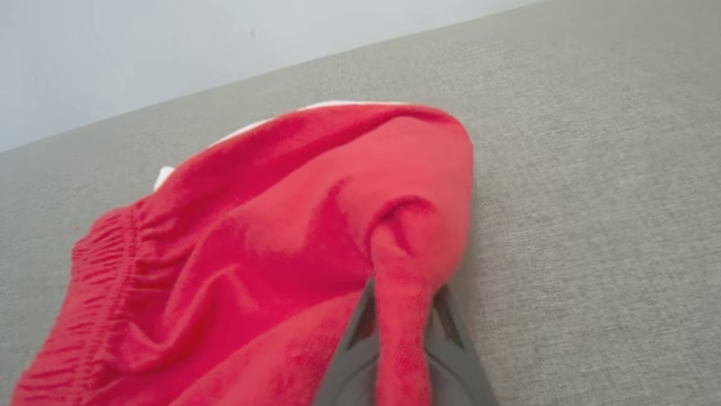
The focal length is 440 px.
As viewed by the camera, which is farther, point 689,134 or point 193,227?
point 689,134

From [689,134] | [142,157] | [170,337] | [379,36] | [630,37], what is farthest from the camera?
[379,36]

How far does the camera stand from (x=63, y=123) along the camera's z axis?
25.98 inches

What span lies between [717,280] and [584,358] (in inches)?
2.28

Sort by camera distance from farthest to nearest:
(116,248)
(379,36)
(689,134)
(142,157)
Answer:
1. (379,36)
2. (142,157)
3. (689,134)
4. (116,248)

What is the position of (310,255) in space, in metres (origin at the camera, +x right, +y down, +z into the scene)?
(-0.014, 0.015, 0.130)

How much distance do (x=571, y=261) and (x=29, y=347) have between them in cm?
24.5

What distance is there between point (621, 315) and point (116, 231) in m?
0.181

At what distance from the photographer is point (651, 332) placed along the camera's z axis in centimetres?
13.1

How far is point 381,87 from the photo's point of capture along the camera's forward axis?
31.4cm

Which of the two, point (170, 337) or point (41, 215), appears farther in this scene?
point (41, 215)

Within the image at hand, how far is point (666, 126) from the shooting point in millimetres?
202

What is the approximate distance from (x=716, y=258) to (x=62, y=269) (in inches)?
12.15

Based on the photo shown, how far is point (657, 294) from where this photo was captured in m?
0.139

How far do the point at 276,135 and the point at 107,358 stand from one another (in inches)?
3.63

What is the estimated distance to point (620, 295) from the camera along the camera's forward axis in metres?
0.144

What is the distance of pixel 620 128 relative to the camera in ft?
0.685

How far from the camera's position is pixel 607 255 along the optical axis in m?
0.157

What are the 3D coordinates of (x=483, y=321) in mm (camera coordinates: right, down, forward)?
(45, 43, 152)

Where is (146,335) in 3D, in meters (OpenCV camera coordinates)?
(-0.066, 0.042, 0.141)

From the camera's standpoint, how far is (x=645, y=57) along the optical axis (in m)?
0.257

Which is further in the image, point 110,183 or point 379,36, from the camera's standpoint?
point 379,36

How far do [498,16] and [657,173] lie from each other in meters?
0.242
